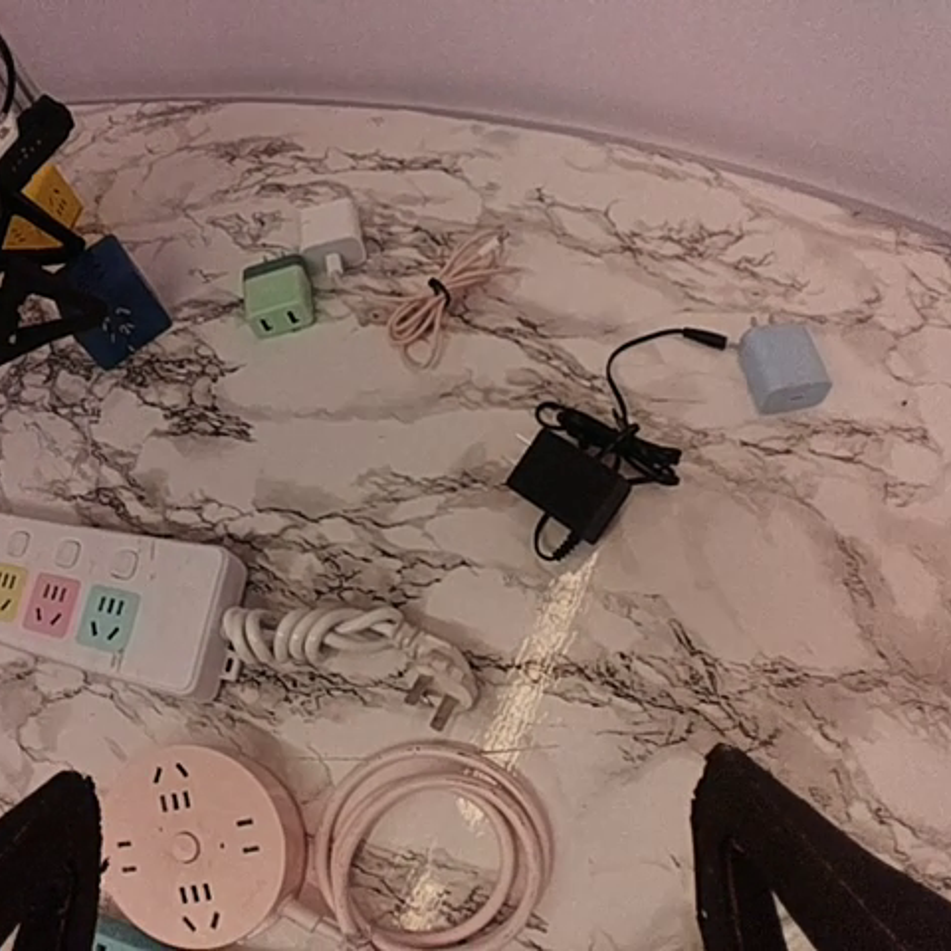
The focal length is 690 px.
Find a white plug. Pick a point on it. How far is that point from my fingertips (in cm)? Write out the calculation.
Where the fingertips would meet: pixel (389, 817), depth ≈ 9.4 cm
White plug: pixel (333, 248), depth ≈ 43.2 cm
Forward = object depth - fingertip depth = 43.2 - 9.4 = 33.8 cm
Right of the fingertips ≈ -3.3 cm
Down from the fingertips ≈ -19.8 cm
Distance = √(forward² + right² + down²) = √(33.8² + (-3.3)² + (-19.8)²) = 39.3 cm
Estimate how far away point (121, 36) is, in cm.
59.7
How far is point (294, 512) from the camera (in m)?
0.374
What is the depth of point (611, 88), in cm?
44.4
